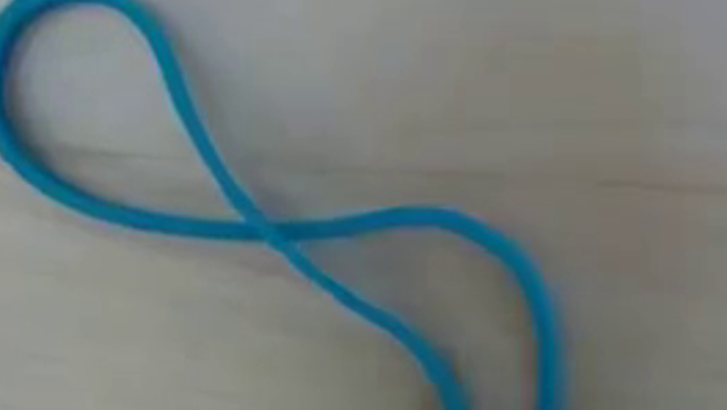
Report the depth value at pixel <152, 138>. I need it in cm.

10.2cm

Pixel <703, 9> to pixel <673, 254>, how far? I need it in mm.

25mm

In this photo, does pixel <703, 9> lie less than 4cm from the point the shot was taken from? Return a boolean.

false

